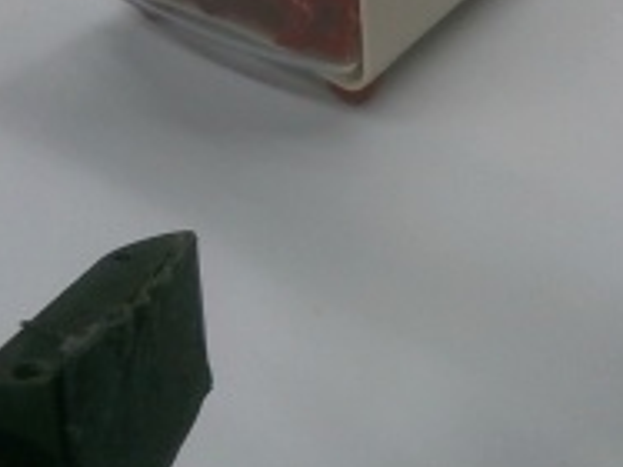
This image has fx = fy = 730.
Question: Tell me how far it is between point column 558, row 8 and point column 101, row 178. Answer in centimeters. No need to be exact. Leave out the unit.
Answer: 17

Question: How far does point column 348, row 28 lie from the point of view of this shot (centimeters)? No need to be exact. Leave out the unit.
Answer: 20

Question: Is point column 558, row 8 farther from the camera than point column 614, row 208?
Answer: yep

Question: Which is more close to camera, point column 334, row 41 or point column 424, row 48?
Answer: point column 334, row 41

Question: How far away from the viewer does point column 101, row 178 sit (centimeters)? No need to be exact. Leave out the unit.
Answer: 23

